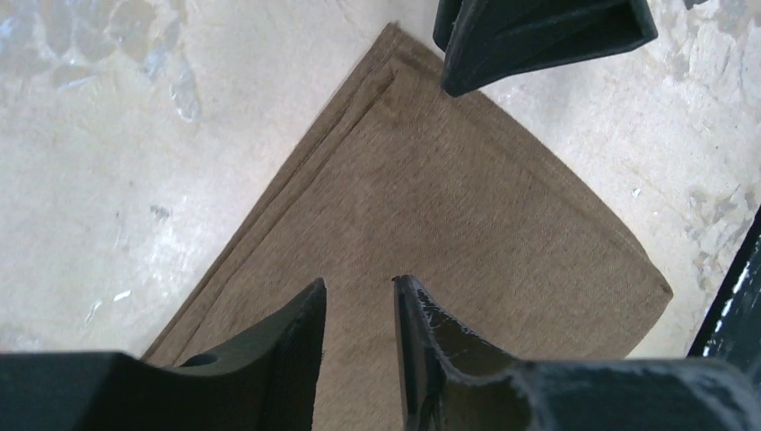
fingertips to the soft brown cloth napkin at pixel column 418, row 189 along approach axis: 8.4cm
the soft brown cloth napkin side-to-side offset from the jaws: Right: 2.7cm
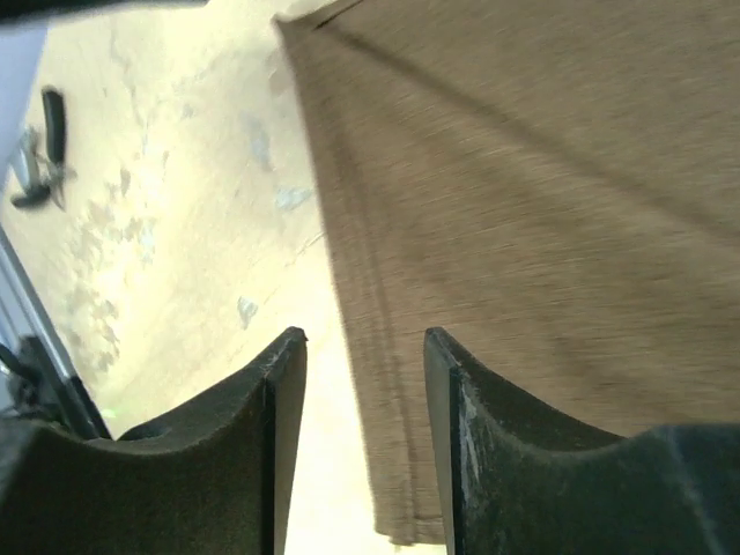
fingertips to the cloth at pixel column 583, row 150 along approach axis: 6.7cm
the cloth side-to-side offset from the jaws: Right: 7.8cm
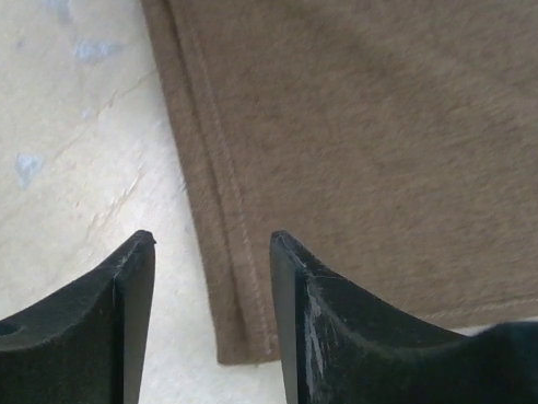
fingertips to the cloth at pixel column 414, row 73 along approach axis: 9.3cm
the cloth side-to-side offset from the jaws: Right: 9.1cm
